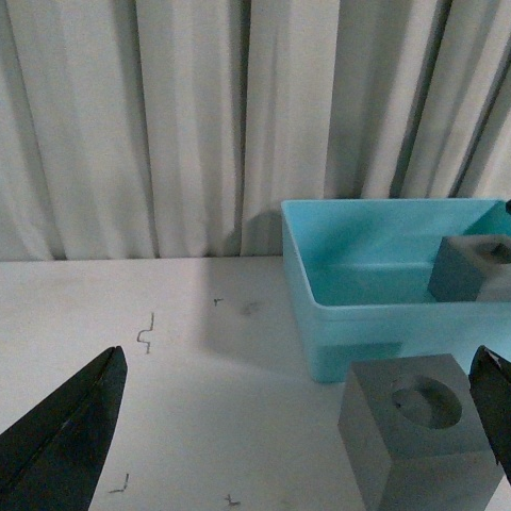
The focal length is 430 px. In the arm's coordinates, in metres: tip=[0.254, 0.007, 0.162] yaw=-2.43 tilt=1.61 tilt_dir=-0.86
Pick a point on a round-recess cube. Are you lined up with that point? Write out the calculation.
Round-recess cube: at (422, 438)
Where the gripper would land if lowered vertically: below the image
Gap right in the image ≈ 0.111 m
Gap up in the image ≈ 0.112 m
Image right, in the arm's axes = (cos(yaw), sin(yaw)) = (cos(-2.43), sin(-2.43)) = (-0.757, -0.653)
Image up, in the arm's axes = (-sin(yaw), cos(yaw)) = (0.653, -0.757)
Move = gap right * image right + gap up * image up = 0.111 * (-0.757, -0.653) + 0.112 * (0.653, -0.757) = (-0.011, -0.157) m
New position = tip + move = (0.254, 0.007) + (-0.011, -0.157) = (0.243, -0.150) m
Length of the move = sqrt((-0.011)^2 + (-0.157)^2) = 0.157 m
Lined up (within 0.02 m)? 0.157 >= 0.02, so no
